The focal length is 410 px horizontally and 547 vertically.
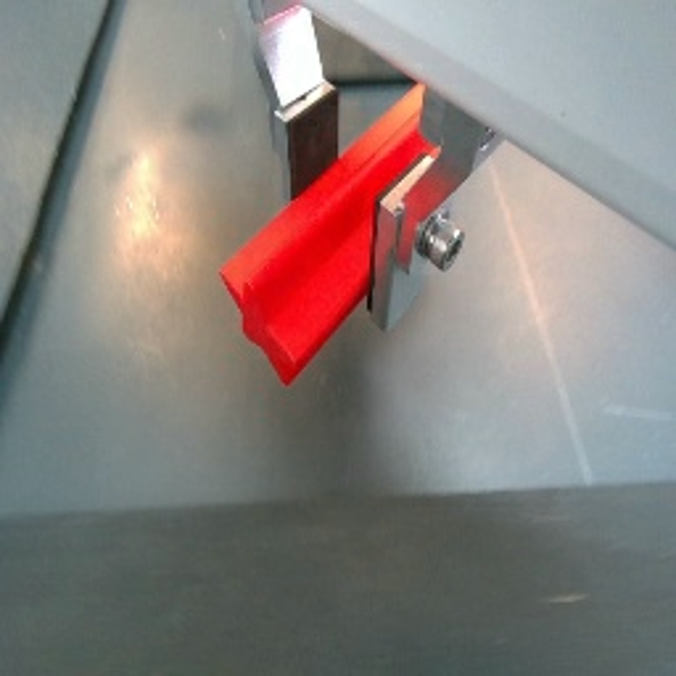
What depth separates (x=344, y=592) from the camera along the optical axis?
0.110 meters

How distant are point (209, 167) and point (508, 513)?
202mm

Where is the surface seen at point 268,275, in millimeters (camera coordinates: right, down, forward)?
(-20, -15, 131)

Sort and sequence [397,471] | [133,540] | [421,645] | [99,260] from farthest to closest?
[99,260]
[397,471]
[133,540]
[421,645]

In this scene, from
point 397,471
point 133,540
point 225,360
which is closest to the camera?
point 133,540

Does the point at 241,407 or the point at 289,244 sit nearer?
the point at 289,244

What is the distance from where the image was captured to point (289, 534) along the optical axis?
0.439 feet

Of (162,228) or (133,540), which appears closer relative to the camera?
(133,540)

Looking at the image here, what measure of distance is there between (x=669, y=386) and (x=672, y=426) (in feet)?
0.051

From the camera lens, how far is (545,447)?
0.170 metres

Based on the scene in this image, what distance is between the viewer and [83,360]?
7.27 inches

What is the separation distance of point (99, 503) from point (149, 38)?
0.252m

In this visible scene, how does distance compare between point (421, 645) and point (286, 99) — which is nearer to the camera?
point (421, 645)

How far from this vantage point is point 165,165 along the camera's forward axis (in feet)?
0.783

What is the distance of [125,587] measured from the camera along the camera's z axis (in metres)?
0.113

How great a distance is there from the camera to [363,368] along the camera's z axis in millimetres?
184

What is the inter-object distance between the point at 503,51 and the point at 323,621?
0.098 metres

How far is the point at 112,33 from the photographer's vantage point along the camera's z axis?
0.296 metres

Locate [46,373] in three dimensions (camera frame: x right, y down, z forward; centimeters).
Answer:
(-12.7, 1.2, 18.2)

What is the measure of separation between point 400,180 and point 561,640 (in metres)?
0.096

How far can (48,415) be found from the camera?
173 mm

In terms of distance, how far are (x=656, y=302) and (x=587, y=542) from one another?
128 millimetres

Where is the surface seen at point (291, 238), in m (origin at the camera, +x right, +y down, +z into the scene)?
(-0.013, -0.024, 0.136)
